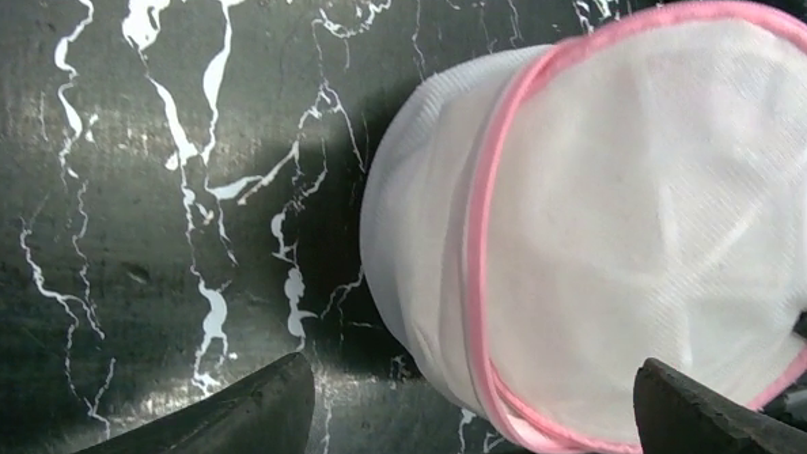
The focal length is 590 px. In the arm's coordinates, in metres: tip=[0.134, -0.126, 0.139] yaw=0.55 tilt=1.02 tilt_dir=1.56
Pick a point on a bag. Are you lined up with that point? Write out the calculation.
Bag: pixel (625, 192)
Spot straight below the gripper: (277, 327)
Offset right in the picture: about 0.054 m
Offset up in the picture: about 0.048 m
Picture right, in the arm's axes = (cos(yaw), sin(yaw)) = (cos(0.55), sin(0.55)) = (0.853, 0.523)
Picture up, in the arm's axes = (-sin(yaw), cos(yaw)) = (-0.523, 0.853)
Move = offset right * picture right + offset up * picture up = 0.054 * (0.853, 0.523) + 0.048 * (-0.523, 0.853) = (0.021, 0.069) m
New position = tip + move = (0.134, -0.126) + (0.021, 0.069) = (0.155, -0.057) m
Distance to move = sqrt(0.021^2 + 0.069^2) = 0.072 m
Lined up (within 0.02 m)? 0.072 >= 0.02, so no
